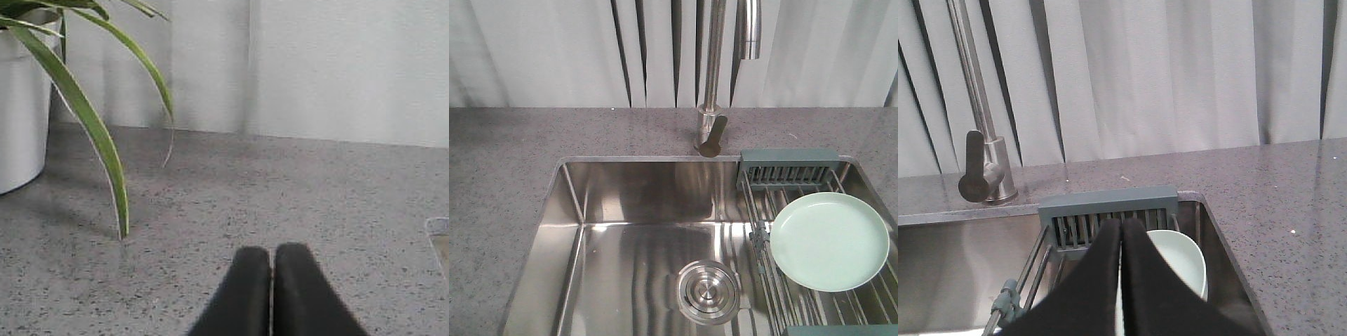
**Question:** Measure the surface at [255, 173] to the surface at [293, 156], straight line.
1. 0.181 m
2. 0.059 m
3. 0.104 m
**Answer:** 2.

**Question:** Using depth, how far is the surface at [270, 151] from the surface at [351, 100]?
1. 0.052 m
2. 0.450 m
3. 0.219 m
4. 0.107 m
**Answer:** 4.

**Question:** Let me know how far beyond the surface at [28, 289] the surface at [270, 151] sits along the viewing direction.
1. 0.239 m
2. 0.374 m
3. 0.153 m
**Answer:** 1.

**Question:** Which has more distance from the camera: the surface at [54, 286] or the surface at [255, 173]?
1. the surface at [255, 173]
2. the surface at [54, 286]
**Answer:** 1.

